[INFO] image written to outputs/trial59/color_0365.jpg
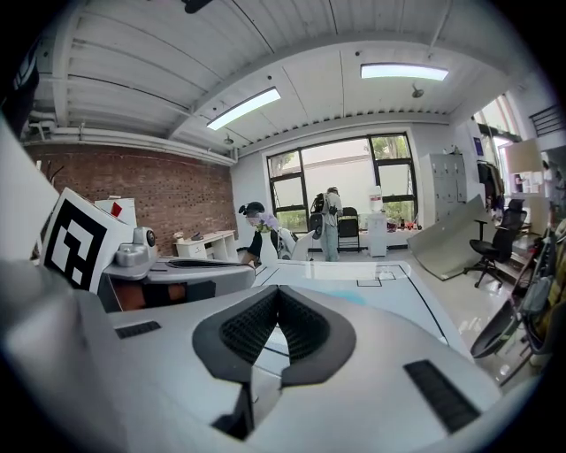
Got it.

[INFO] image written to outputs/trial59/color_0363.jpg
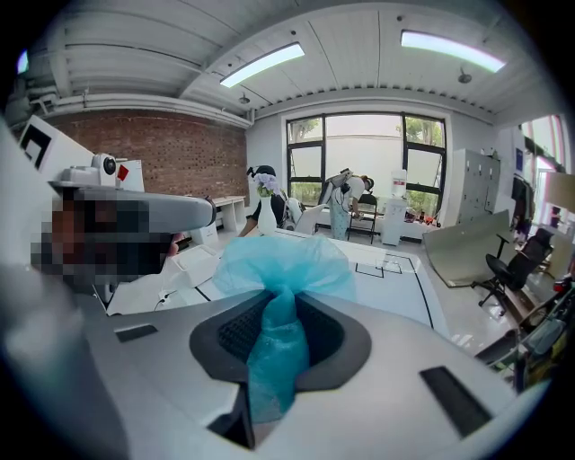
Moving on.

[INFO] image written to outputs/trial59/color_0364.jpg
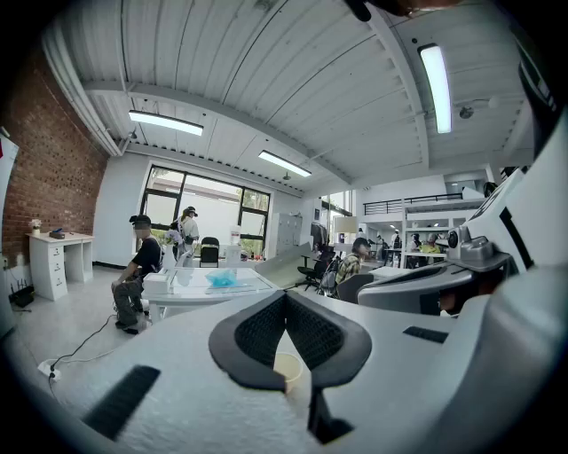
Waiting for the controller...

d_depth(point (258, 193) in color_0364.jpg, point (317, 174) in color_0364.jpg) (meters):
0.87
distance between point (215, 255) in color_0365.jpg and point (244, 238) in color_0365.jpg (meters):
1.05
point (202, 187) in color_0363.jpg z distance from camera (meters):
2.57
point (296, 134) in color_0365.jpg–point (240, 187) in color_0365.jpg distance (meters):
2.04
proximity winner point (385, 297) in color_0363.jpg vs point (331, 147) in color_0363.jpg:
point (385, 297) in color_0363.jpg
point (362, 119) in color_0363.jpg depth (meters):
2.21
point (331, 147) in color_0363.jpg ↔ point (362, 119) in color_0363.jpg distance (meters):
0.92
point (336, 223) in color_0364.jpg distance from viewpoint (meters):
5.28
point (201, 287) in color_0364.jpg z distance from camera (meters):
0.69
